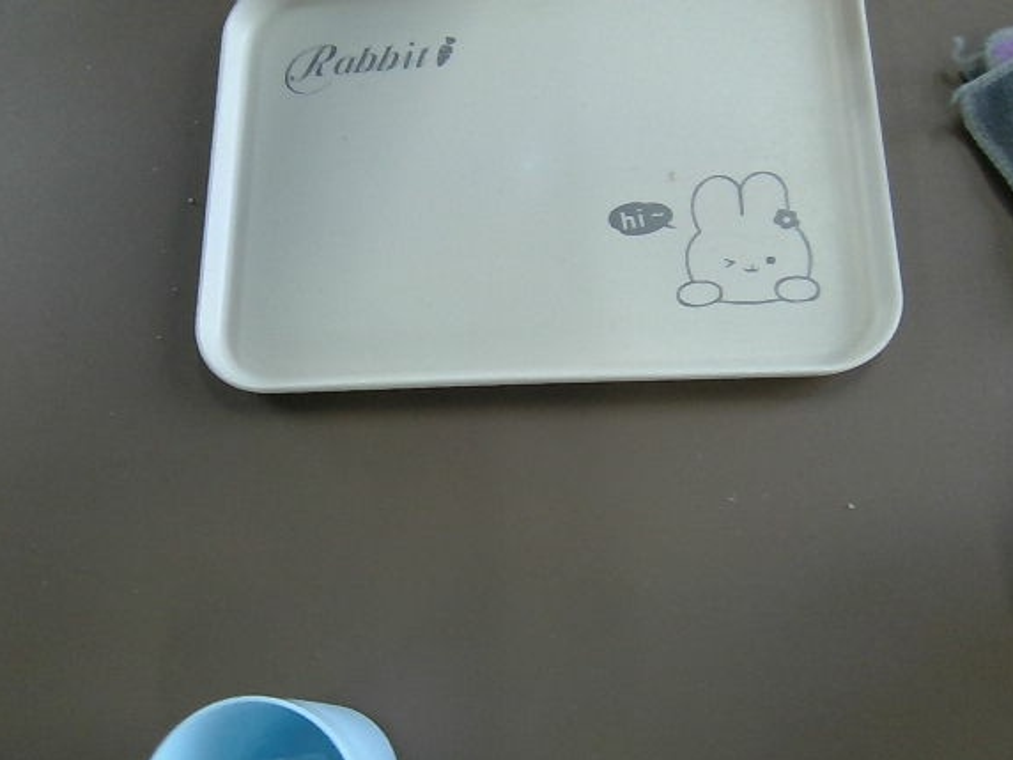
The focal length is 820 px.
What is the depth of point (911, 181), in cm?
36.1
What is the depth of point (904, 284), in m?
0.350
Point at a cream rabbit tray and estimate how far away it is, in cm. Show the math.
Location: (466, 190)
Edge pixels: (209, 195), (888, 195)
Span in the image = 888 - 209 = 679 px
True span: about 30.9 cm
Distance = focal length * true span / span in the image = 820 * 30.9 / 679 = 37.3 cm
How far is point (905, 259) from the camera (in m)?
0.353
